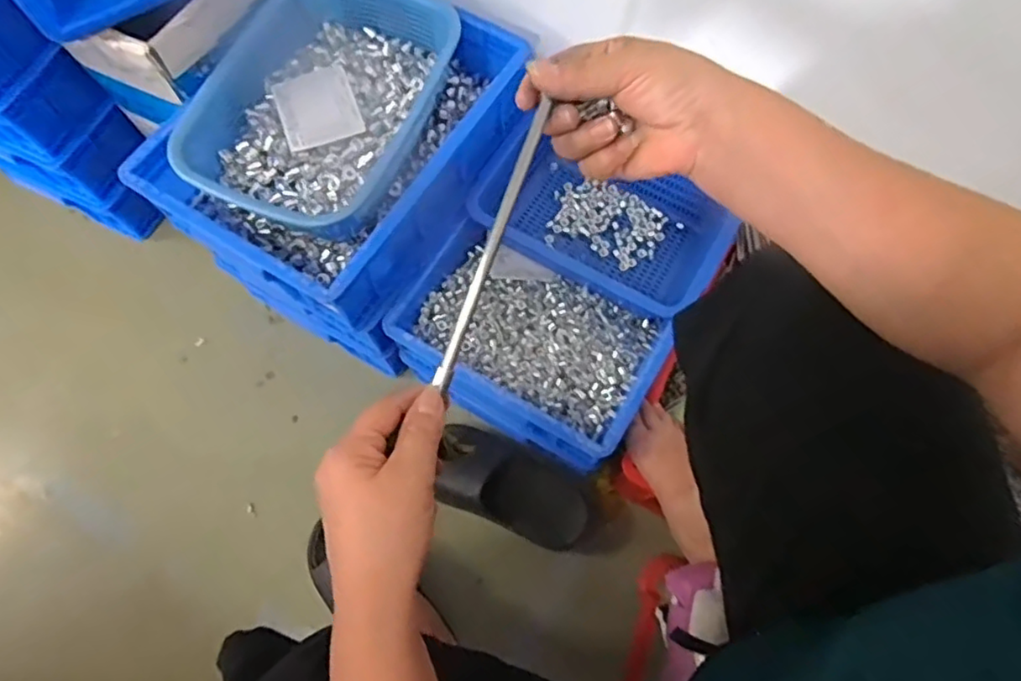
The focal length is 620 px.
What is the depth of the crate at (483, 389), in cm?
78.9
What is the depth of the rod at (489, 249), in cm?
37.0
